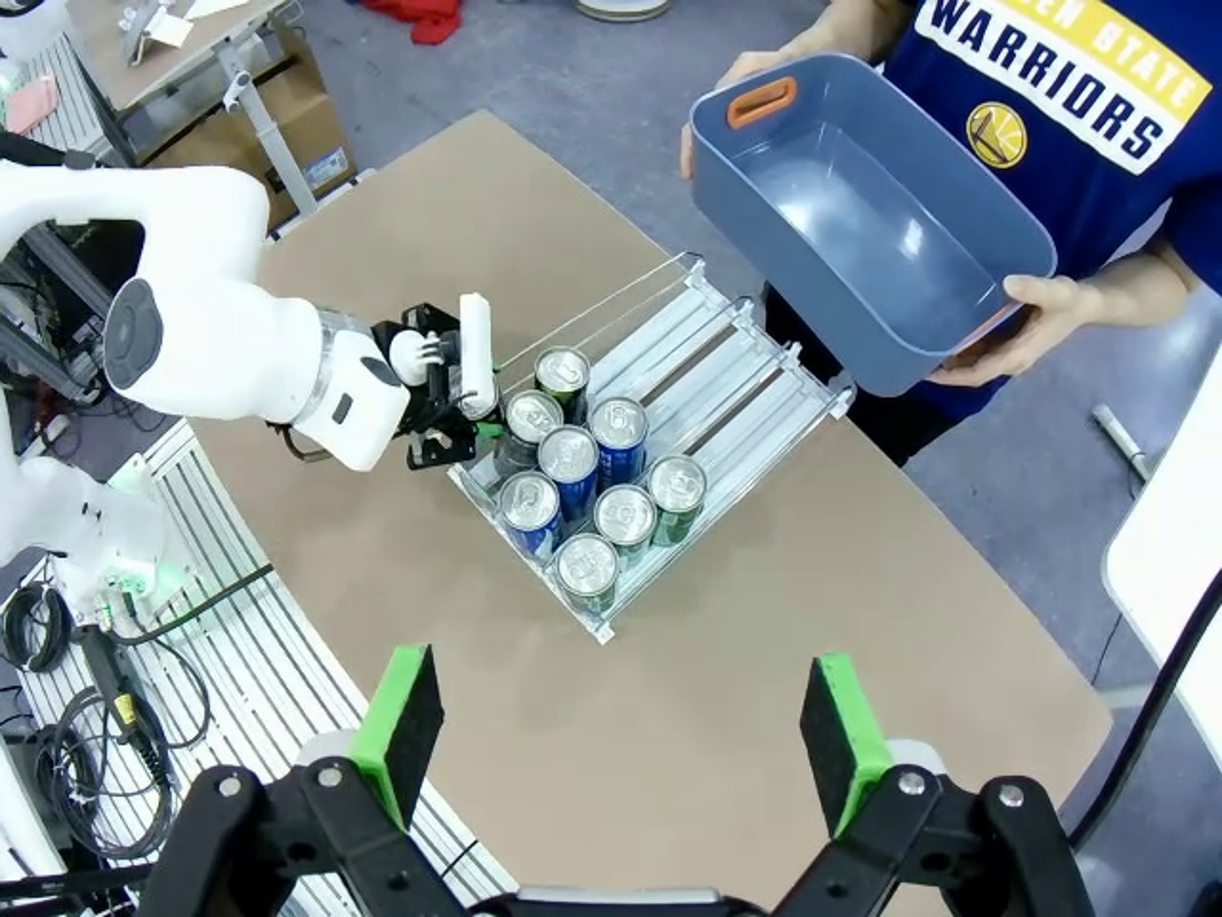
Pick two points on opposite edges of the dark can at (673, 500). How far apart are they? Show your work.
Physical size ≈ 4.2 cm
Edges: (653, 500), (703, 500)
Size in the image = 703 − 653 = 50 px
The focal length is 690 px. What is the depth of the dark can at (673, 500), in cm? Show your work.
Distance from the camera = focal length × physical size ÷ size in the image = 690 × 4.2 ÷ 50 = 58.0 cm
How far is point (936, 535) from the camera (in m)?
0.706
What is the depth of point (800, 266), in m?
0.488
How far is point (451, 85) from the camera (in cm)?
208.9
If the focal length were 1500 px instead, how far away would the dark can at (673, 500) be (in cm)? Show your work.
Distance from the camera = focal length × physical size ÷ size in the image = 1500 × 4.2 ÷ 50 = 126.0 cm
